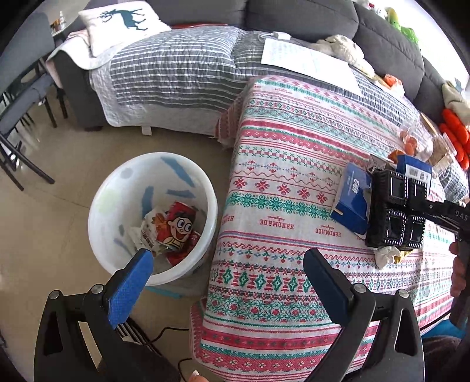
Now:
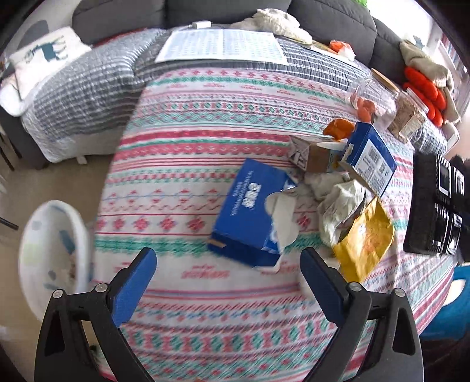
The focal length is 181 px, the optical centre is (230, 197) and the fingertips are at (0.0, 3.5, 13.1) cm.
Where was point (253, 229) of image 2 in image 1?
[358, 207]
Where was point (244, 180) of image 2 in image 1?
[351, 175]
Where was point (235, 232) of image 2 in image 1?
[350, 206]
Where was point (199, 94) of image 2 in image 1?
[303, 103]
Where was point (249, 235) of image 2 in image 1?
[357, 210]
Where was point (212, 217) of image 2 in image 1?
[331, 195]
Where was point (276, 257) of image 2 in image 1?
[365, 229]
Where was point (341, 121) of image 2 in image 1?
[399, 151]
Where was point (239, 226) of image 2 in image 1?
[352, 203]
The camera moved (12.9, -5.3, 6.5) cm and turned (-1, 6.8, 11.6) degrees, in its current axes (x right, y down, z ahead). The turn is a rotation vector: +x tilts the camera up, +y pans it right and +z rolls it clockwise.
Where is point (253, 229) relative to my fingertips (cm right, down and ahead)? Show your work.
In image 1: (358, 207)
Lens distortion: too large to triangulate
Depth by eye: about 15.7 cm
Right of the camera = (x - centre x) * depth / focal length = (253 - 230) * 15.7 / 181 = 2.0 cm
Down from the camera = (y - centre y) * depth / focal length = (229 - 197) * 15.7 / 181 = 2.8 cm
From the fingertips = (right, down, depth) - fingertips = (2.0, 2.8, 15.7) - (0.0, 3.5, 13.1) = (2.0, -0.7, 2.6) cm
Is that point where the fingertips would close? no
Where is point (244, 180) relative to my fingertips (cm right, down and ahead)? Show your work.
In image 1: (351, 175)
Lens distortion: too large to triangulate
Depth by eye: about 18.2 cm
Right of the camera = (x - centre x) * depth / focal length = (244 - 230) * 18.2 / 181 = 1.4 cm
Down from the camera = (y - centre y) * depth / focal length = (180 - 197) * 18.2 / 181 = -1.7 cm
From the fingertips = (right, down, depth) - fingertips = (1.4, -1.7, 18.2) - (0.0, 3.5, 13.1) = (1.4, -5.2, 5.1) cm
Is that point where the fingertips would close? no
